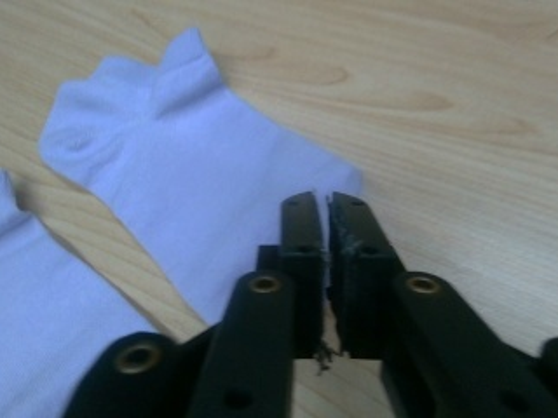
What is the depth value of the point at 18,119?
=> 0.206 m.
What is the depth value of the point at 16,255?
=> 0.167 m.
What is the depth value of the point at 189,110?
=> 0.188 m.
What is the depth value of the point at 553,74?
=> 0.175 m.
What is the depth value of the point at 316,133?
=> 0.178 m.
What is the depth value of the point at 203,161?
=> 0.176 m.
